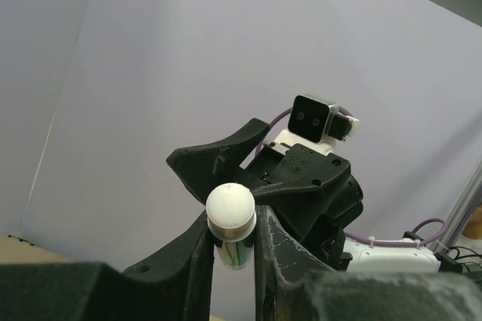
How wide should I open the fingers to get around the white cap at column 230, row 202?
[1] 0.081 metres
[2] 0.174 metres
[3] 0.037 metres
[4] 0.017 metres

[4]

